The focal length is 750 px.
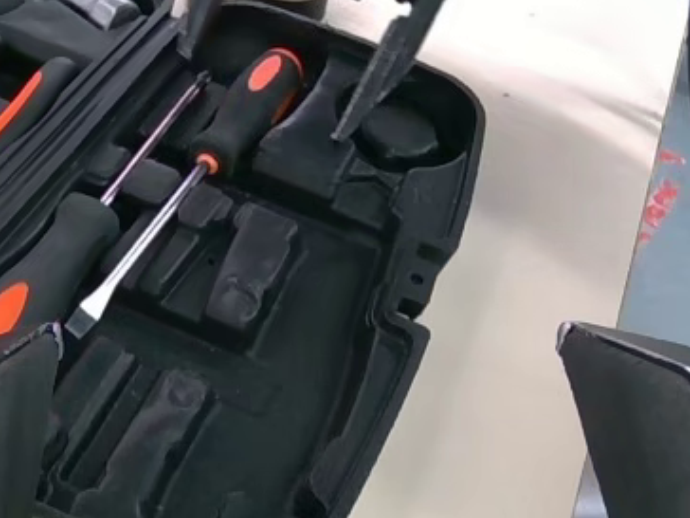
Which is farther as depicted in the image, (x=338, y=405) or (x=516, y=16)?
(x=516, y=16)

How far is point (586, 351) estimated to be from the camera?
0.102 m

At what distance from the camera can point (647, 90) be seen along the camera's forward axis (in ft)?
1.378

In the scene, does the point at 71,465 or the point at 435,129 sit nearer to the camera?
the point at 71,465

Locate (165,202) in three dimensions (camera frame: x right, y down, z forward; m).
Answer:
(-0.063, -0.020, 0.261)

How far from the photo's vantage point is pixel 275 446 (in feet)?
0.744

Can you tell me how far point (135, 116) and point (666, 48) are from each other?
31.2 cm

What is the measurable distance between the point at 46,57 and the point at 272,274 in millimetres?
134

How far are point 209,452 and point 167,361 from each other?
0.035 meters

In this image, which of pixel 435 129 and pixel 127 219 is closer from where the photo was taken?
pixel 127 219

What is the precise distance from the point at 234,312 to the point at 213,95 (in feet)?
0.361

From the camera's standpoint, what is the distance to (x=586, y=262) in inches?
12.75

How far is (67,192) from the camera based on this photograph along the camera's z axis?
0.832ft

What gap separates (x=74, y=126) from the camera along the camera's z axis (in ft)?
0.874

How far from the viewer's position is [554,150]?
0.368 metres

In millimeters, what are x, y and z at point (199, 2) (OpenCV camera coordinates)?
(-56, -99, 292)

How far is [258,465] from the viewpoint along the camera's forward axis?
222 millimetres
